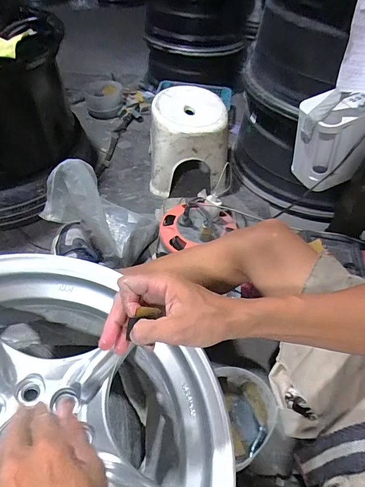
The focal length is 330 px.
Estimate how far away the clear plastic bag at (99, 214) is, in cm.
85.2
